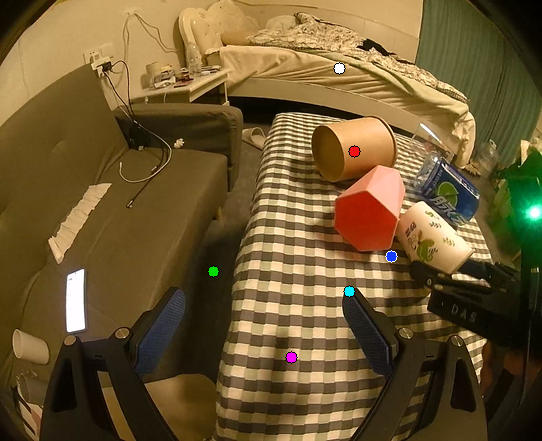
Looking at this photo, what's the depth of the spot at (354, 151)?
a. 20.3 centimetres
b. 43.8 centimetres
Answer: a.
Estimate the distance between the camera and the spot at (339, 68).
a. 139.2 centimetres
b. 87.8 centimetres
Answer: b.
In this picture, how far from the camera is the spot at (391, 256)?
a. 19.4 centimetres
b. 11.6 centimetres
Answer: a.
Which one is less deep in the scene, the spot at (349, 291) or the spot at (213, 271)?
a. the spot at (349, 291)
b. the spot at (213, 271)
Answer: a.
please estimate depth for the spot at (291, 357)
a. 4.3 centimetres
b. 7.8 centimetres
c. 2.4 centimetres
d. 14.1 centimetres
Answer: d.
